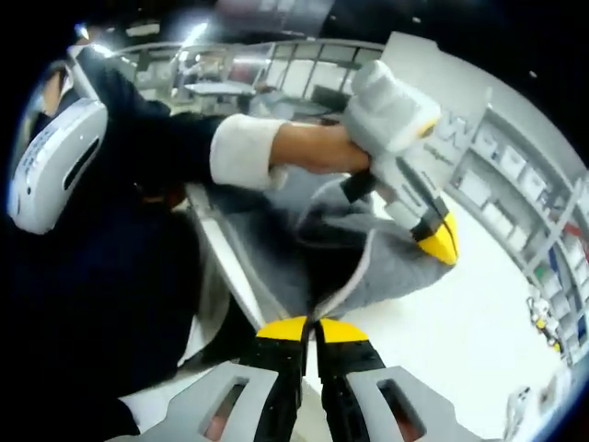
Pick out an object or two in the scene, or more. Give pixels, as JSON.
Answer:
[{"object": "grey towel", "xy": [368, 262]}]

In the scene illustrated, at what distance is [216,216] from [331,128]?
0.584 ft

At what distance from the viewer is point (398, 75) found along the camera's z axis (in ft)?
6.331

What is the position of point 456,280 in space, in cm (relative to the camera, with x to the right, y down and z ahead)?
(30.5, 10.5, 30.2)

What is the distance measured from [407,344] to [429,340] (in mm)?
44

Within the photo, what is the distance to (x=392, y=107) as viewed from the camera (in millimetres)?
121

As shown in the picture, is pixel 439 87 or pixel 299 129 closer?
pixel 299 129

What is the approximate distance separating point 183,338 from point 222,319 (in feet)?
0.256

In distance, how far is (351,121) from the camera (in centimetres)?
15.0

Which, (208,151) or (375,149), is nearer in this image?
(375,149)

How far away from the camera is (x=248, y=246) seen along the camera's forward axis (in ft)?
0.723

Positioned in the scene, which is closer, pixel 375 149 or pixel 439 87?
pixel 375 149

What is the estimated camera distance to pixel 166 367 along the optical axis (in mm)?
185

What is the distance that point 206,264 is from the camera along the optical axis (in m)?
0.325

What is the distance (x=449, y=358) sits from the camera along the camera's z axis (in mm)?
164

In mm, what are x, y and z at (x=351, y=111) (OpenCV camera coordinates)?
(39, -101, 144)

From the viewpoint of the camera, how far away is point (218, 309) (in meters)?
0.285

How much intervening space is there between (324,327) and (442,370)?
0.210 m
